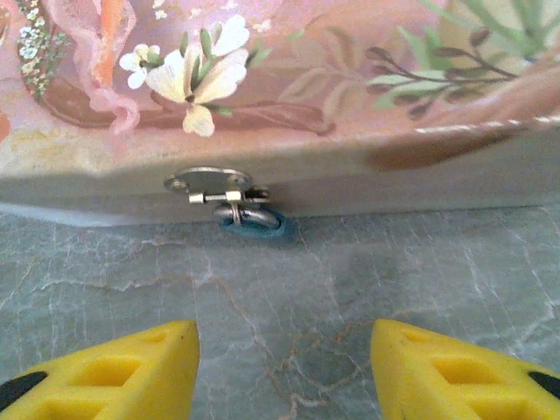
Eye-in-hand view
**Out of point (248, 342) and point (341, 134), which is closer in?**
point (341, 134)

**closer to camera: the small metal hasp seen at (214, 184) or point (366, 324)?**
the small metal hasp seen at (214, 184)

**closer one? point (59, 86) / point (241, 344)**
point (59, 86)

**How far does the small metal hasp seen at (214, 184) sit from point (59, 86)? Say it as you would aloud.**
fifty-two millimetres

